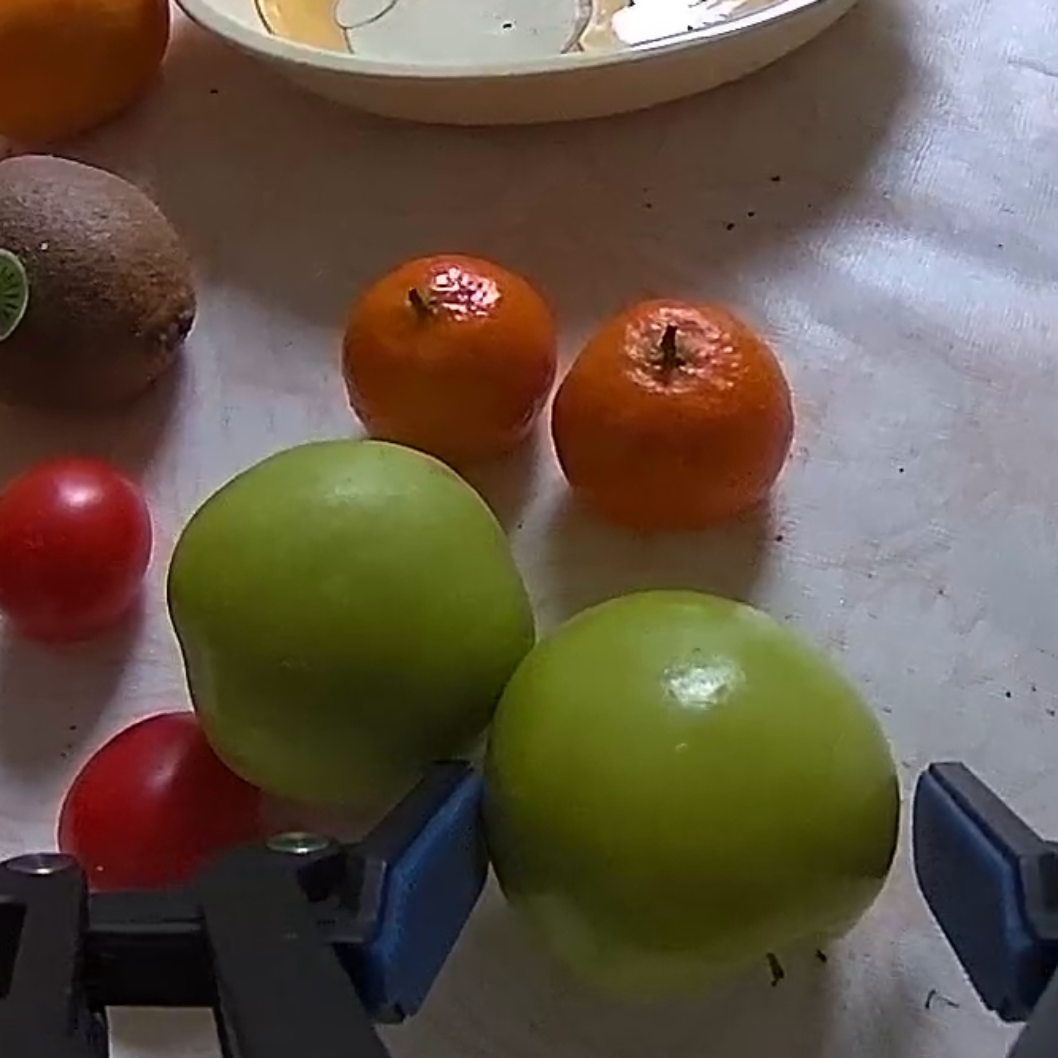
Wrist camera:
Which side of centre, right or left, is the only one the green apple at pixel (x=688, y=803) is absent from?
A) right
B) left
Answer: B
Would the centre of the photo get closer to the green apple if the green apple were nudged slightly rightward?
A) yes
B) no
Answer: B
